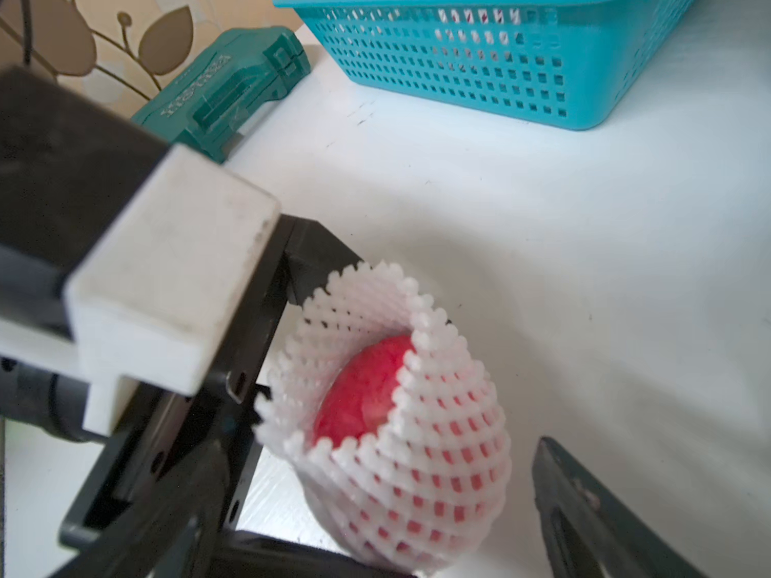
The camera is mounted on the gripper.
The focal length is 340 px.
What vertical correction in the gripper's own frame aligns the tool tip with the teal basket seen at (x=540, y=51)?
up 10.2 cm
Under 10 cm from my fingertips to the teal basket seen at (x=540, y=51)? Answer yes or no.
no
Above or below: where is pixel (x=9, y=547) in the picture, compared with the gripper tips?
below
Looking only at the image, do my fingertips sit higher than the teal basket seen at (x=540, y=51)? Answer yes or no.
no
